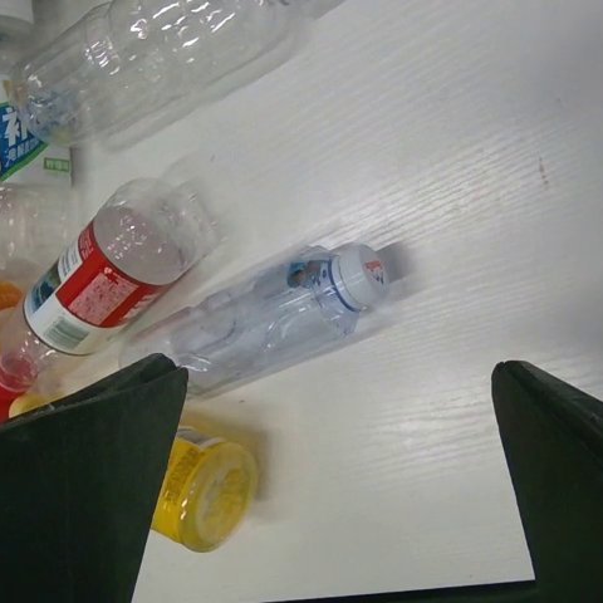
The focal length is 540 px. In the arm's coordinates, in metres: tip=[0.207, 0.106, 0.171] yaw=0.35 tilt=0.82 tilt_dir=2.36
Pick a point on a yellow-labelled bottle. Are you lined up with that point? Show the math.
Yellow-labelled bottle: at (210, 478)
Going straight down, the gripper lands at: (466, 292)
Gap right in the picture ≈ -0.138 m
Gap up in the picture ≈ -0.115 m
Picture right, in the arm's axes = (cos(yaw), sin(yaw)) = (cos(0.35), sin(0.35)) = (0.939, 0.343)
Picture up, in the arm's axes = (-sin(yaw), cos(yaw)) = (-0.343, 0.939)
Move = gap right · picture right + gap up · picture up = -0.138 · (0.939, 0.343) + (-0.115) · (-0.343, 0.939) = (-0.090, -0.155) m
Target = tip + move = (0.207, 0.106) + (-0.090, -0.155) = (0.117, -0.049) m
Length of the move = √((-0.090)² + (-0.155)²) = 0.179 m
Lined up (within 0.02 m)? 0.179 ≥ 0.02, so no
